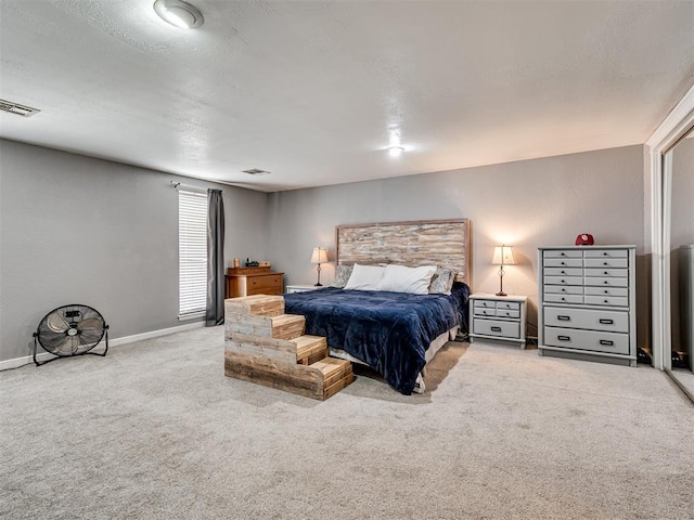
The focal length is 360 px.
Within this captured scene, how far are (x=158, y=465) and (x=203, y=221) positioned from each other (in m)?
4.37

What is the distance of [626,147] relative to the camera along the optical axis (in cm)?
409

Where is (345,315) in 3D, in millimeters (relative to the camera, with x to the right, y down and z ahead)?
(-15, 522, 3354)

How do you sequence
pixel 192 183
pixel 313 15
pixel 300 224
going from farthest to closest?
pixel 300 224 > pixel 192 183 > pixel 313 15

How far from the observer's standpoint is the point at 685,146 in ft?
10.8

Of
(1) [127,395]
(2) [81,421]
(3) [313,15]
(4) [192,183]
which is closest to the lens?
(3) [313,15]

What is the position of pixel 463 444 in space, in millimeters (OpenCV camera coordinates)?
(710, 1126, 2184)

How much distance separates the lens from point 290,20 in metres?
1.86

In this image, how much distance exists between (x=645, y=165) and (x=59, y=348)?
22.4 feet

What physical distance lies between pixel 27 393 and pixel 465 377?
384cm

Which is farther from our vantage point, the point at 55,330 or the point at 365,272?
the point at 365,272

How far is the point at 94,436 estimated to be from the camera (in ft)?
7.64

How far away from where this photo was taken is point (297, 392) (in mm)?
2961

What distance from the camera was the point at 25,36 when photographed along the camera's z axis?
198cm

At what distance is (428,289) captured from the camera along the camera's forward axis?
15.3 ft

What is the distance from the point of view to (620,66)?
2.33m

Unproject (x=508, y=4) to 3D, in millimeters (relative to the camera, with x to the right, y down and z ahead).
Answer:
(786, -1246, 1749)

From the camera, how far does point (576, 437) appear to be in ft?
7.44

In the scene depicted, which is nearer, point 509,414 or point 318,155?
point 509,414

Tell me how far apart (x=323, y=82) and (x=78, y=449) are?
9.29ft

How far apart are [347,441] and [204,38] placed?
2.51m

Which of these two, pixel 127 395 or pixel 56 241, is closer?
pixel 127 395

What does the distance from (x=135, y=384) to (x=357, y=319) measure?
6.92 feet
